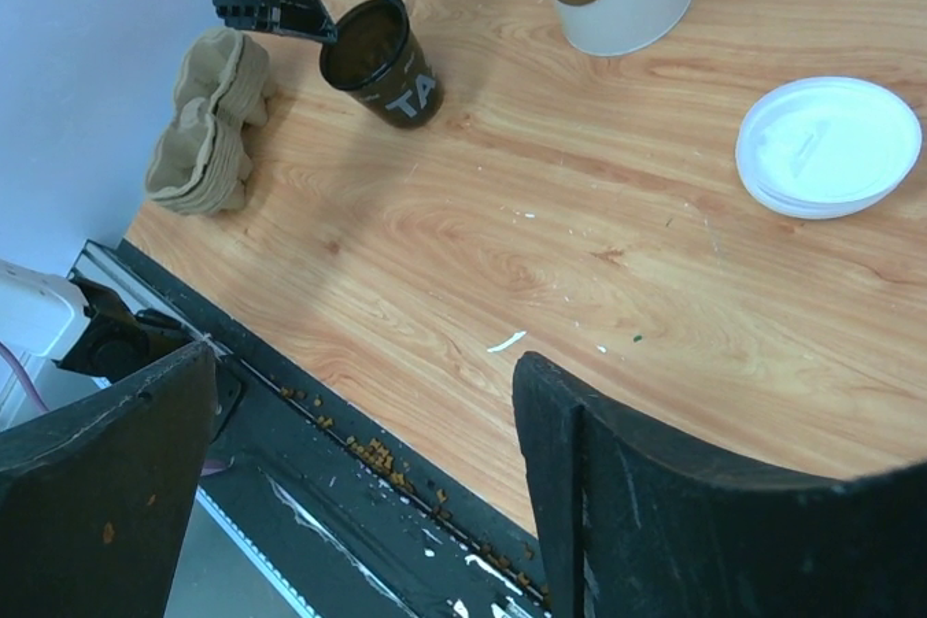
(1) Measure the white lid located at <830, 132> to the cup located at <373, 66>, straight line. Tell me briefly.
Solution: Around 356 mm, point to point.
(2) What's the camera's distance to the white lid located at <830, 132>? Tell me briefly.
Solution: Looks like 365 mm.
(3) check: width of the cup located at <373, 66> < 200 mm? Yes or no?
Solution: Yes
